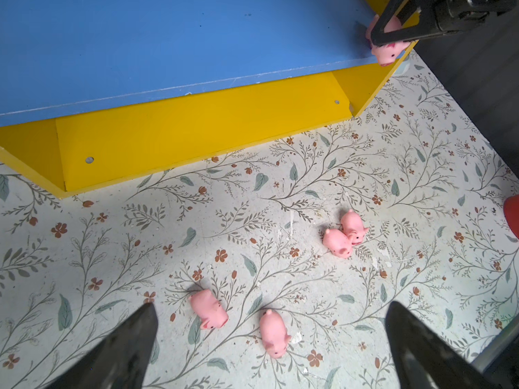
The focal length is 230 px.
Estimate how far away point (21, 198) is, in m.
0.286
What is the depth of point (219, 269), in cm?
30.5
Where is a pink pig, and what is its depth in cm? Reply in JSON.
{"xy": [205, 304], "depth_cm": 26.1}
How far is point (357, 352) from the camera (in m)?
0.303
